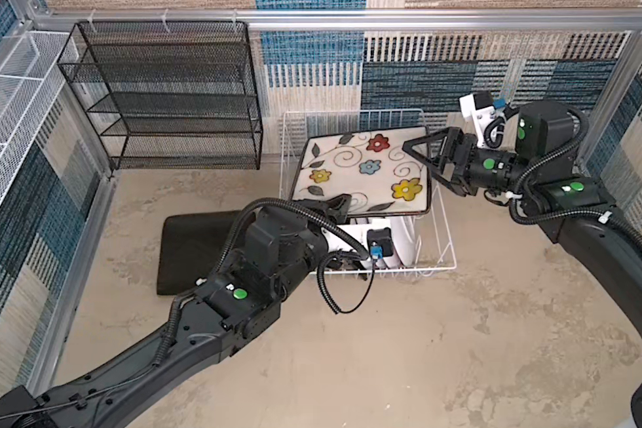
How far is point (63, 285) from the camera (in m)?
1.07
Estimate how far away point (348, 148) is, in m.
0.83
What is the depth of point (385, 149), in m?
0.82
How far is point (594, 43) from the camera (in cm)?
103.8
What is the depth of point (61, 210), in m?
1.07
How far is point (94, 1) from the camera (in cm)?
94.2
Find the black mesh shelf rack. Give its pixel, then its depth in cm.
(157, 94), 112.5 cm
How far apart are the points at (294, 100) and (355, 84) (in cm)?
14.5
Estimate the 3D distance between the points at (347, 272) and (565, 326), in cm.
42.6
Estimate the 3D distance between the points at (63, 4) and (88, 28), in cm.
6.7
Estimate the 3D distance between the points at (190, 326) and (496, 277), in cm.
69.7
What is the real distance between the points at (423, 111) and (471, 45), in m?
0.18
